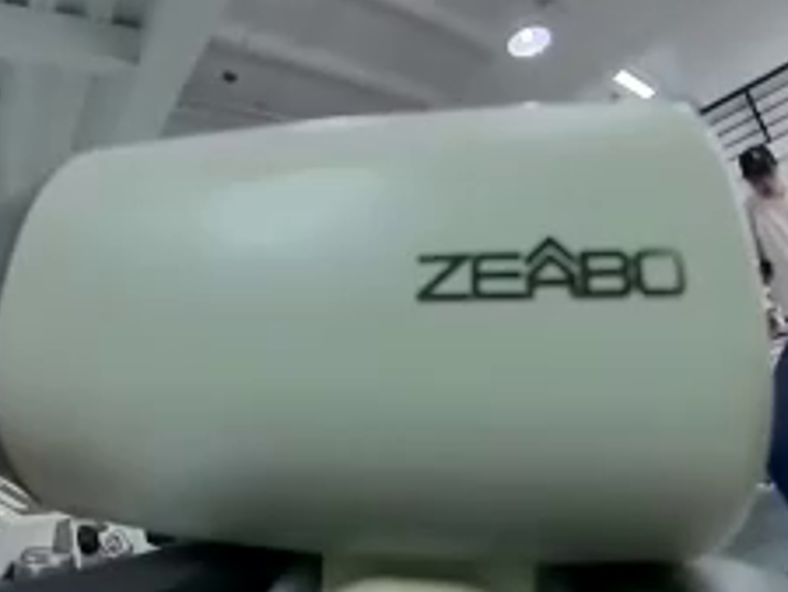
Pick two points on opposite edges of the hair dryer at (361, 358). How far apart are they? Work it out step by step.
Actual size ≈ 6.5 cm
Endpoints: (354, 121), (367, 548)
Size in the image = sqrt((367 - 354)^2 + (548 - 121)^2) = 427 px
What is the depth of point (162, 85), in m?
2.003
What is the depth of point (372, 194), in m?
0.072
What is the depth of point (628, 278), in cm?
6.4
